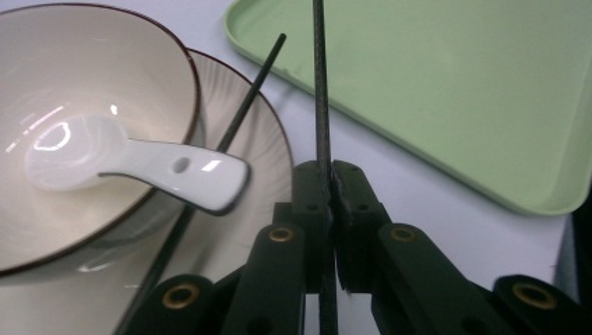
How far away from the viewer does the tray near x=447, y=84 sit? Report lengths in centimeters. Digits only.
23
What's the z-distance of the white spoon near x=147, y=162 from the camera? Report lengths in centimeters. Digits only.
10
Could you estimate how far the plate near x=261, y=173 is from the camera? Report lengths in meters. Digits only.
0.17
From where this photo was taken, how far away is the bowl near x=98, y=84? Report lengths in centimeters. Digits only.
14
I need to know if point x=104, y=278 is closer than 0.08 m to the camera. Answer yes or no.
no
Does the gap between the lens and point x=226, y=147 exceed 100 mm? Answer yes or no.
yes
